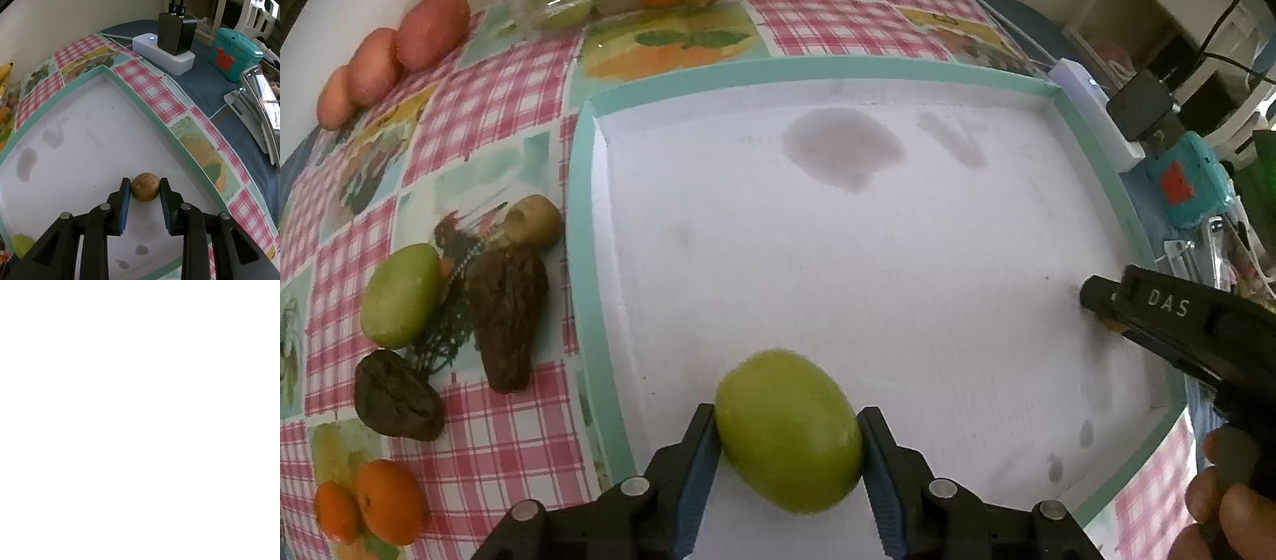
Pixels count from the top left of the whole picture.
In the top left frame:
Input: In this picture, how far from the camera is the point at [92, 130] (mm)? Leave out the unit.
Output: 149
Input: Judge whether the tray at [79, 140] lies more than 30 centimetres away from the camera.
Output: No.
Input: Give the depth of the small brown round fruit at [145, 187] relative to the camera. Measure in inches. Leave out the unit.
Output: 4.1
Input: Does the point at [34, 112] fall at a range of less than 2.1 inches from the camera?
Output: No.
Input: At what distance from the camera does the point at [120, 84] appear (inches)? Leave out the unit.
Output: 5.7
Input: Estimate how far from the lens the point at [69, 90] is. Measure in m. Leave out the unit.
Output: 0.147
